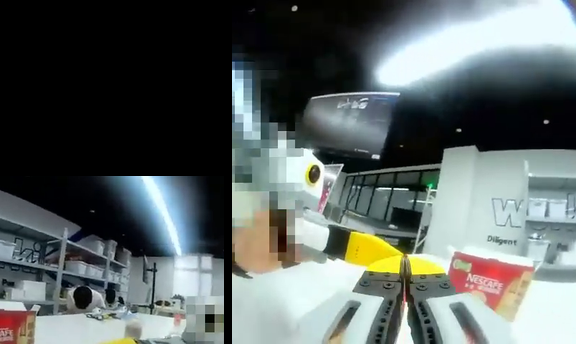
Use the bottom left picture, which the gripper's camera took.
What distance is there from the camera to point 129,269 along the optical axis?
5.388 m

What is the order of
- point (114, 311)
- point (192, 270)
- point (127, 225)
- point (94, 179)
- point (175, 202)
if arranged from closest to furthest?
point (114, 311) < point (94, 179) < point (175, 202) < point (127, 225) < point (192, 270)

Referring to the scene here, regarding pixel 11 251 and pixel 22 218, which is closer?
pixel 11 251

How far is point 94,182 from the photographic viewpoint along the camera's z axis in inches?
88.16

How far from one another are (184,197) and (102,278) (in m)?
2.492

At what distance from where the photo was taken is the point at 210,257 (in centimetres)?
436.6

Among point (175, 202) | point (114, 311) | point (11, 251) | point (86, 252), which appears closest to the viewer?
point (114, 311)

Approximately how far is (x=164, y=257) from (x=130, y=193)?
3.274 m

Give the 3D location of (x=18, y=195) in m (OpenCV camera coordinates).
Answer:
(-1.714, -1.330, 2.381)

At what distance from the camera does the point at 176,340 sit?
0.523ft

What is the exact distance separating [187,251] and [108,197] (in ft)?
11.267

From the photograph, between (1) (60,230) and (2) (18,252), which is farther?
(1) (60,230)

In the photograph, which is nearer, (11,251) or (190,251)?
(11,251)

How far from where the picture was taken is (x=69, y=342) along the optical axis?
1.930ft

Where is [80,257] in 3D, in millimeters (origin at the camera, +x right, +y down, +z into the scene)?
(-753, -57, 3622)

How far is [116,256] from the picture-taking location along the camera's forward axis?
15.119 ft

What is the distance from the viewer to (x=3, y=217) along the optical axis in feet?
5.334

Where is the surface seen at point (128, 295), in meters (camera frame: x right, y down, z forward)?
(0.569, 1.187, 5.094)

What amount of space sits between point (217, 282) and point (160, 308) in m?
2.483

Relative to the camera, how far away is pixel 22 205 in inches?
96.06

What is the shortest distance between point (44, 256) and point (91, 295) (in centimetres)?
157.5

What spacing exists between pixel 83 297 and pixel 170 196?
7.110 feet

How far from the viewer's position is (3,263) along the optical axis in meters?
2.070
